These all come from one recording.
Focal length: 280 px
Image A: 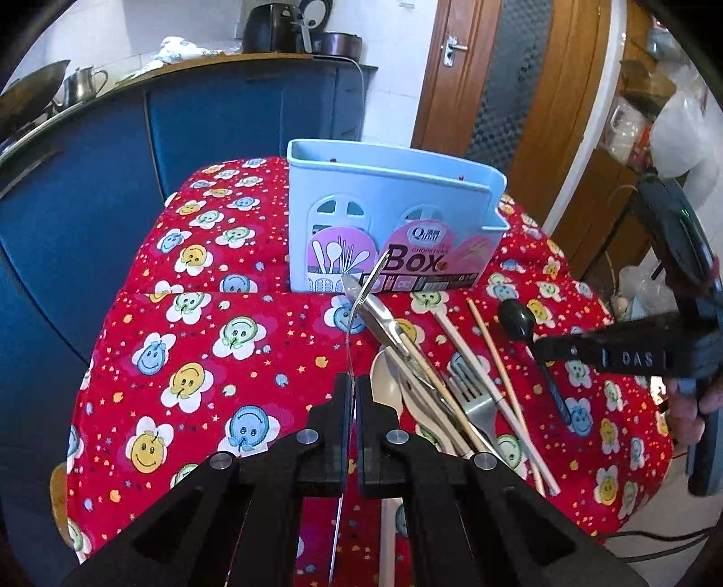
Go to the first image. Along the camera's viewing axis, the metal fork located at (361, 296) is 20.7 cm out.
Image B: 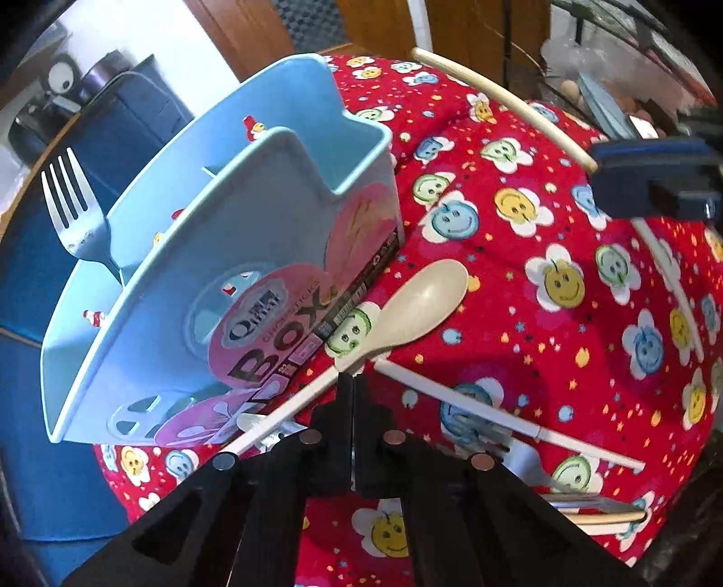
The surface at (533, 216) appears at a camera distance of 13.6 cm.
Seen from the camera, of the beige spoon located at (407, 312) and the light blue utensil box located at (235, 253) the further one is the beige spoon.
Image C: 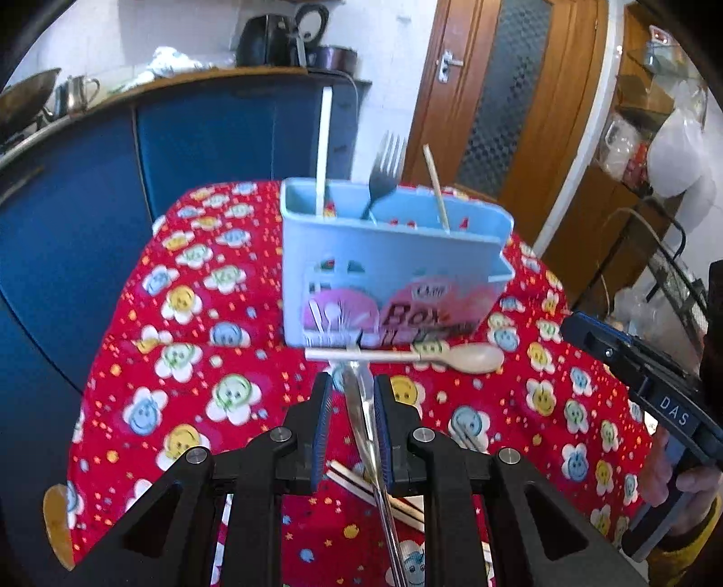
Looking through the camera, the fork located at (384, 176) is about 18.7 cm away.
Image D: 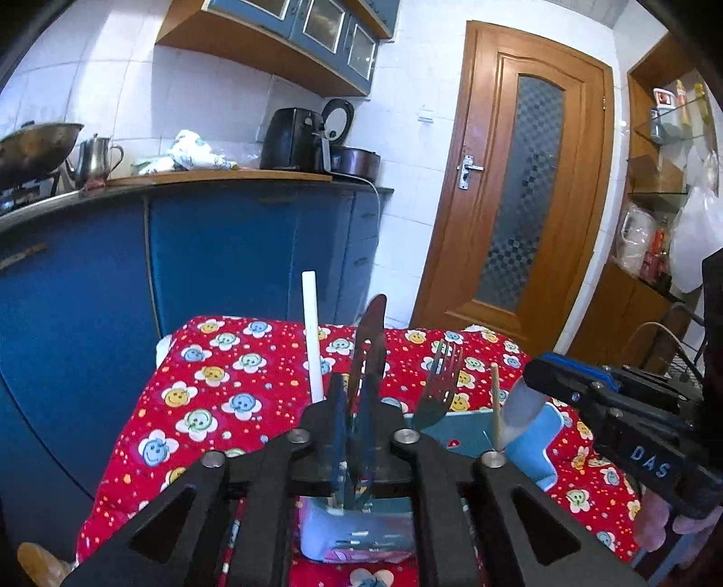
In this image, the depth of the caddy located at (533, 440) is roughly 17.9 cm.
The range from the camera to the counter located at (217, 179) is 46.4 cm.
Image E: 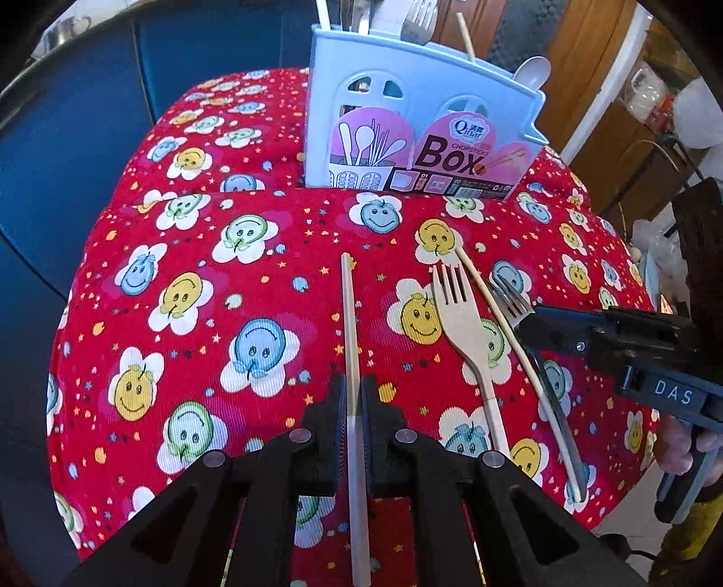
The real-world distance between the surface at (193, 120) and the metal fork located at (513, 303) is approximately 34.2 cm.
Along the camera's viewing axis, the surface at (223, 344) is 12.6 cm out.
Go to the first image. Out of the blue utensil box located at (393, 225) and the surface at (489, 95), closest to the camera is the blue utensil box located at (393, 225).
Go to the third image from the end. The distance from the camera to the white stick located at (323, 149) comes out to 17.1 cm.
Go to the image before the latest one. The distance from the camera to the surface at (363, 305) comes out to 168.2 cm.
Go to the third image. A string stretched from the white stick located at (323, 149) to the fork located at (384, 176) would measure 4.8 cm.
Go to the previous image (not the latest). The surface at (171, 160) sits 45.9 cm from the camera.
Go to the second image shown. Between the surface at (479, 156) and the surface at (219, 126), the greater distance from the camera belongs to the surface at (479, 156).
